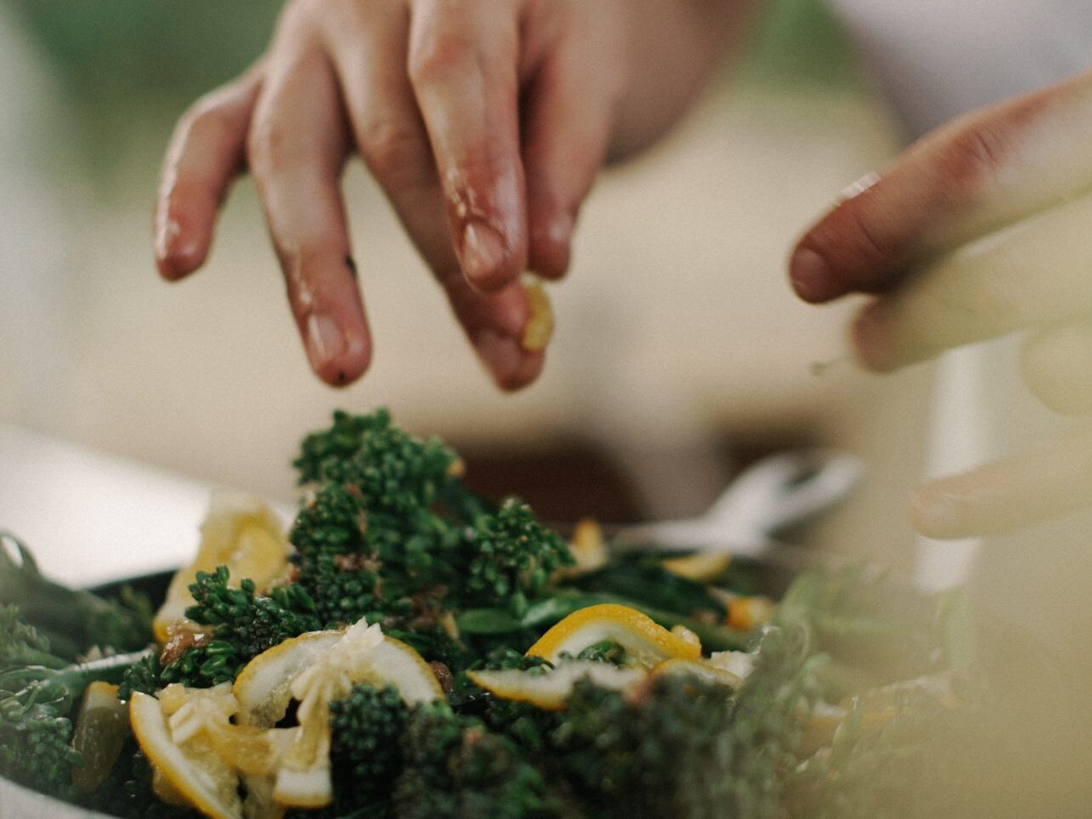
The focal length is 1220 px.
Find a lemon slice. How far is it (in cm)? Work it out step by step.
Pixel: (318, 688)
Edges: (272, 790), (390, 637)
Size in pixels = sqrt((390 - 272)^2 + (790 - 637)^2) = 193 px
Physical size: about 5.2 cm
Depth = focal length * physical size / size in pixels = 1220 * 5.2 / 193 = 32.9 cm
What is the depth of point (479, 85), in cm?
44.1
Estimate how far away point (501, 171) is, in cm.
42.0
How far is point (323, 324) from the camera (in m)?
0.448
